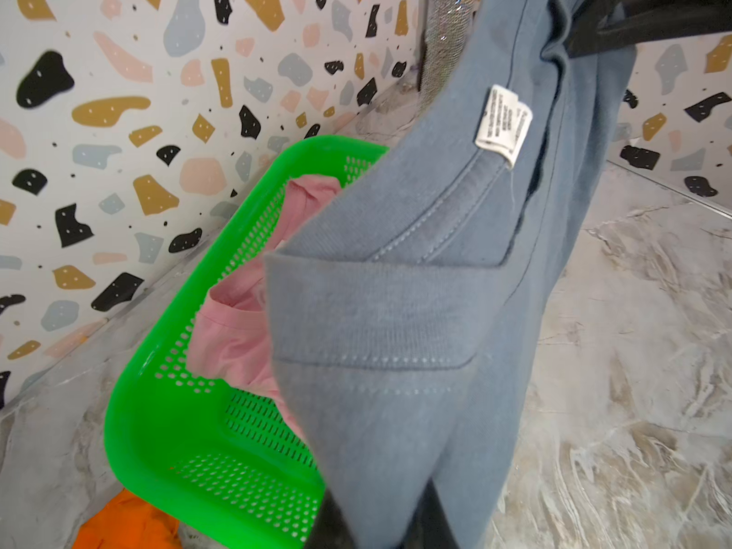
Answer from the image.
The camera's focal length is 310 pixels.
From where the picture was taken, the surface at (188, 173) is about 0.407 metres away.
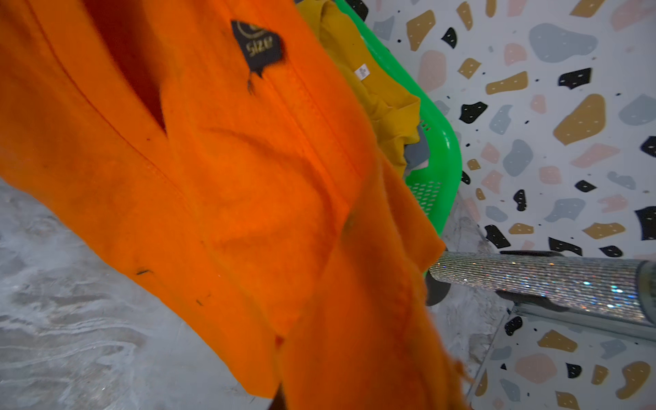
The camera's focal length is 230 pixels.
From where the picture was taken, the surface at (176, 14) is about 0.119 metres away.
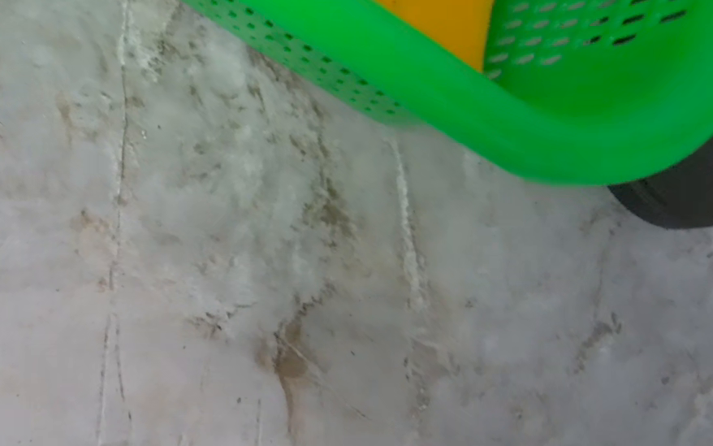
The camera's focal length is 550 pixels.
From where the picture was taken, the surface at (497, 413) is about 0.267 metres away.
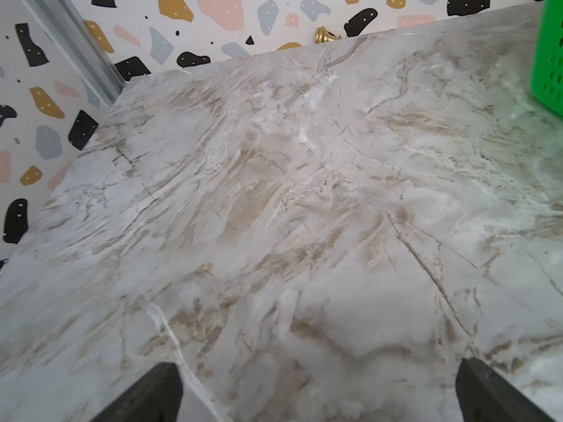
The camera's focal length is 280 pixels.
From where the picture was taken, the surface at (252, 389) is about 0.158 metres away.
